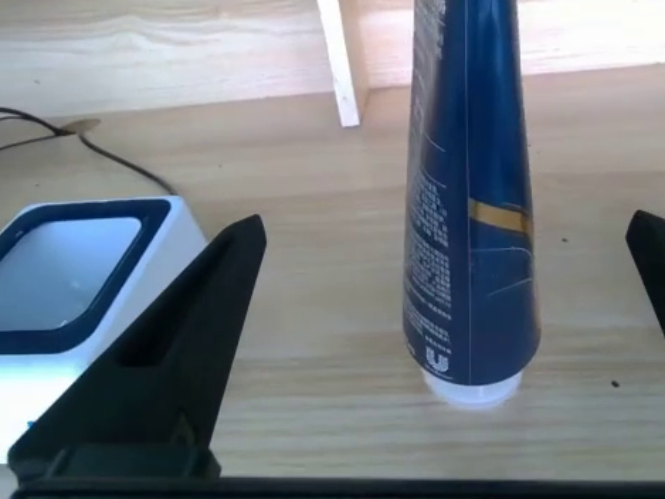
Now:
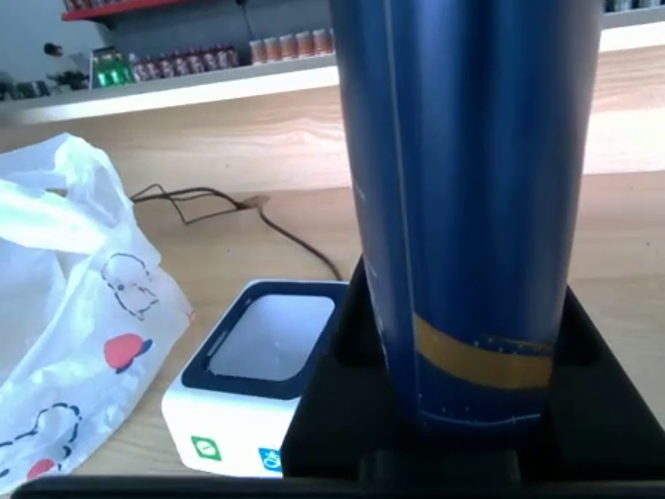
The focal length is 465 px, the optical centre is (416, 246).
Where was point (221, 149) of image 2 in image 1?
[22, 58]
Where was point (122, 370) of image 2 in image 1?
out of view
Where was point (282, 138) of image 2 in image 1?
[103, 41]
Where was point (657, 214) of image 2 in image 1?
[538, 116]
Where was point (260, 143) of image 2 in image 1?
[74, 50]
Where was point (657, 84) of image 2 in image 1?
out of view
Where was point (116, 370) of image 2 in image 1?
out of view
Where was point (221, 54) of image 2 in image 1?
out of view
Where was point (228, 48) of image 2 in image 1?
out of view
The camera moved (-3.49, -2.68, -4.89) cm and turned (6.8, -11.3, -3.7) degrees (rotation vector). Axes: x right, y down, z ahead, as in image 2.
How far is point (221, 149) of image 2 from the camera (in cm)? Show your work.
Match in image 1: (22, 58)
Lens distortion: small
Corrected for the turn = (22, 58) rotated by (-6.8, 11.3, 3.7) degrees = (178, 120)
Shift in x = 178 - 221 = -43 px
Pixels from centre = 178 - 416 = -238 px
Depth = (focal length * move right - pixels from centre * move ahead) / shift = (465 * (-3.49) - (-238) * (-4.89)) / (-43) = (-1622.85 - 1163.82) / (-43) = -2786.67 / (-43) = 64.8 cm
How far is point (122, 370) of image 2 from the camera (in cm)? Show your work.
Match in image 1: out of view, so can't triangulate
Depth by eye ≈ 32.8 cm
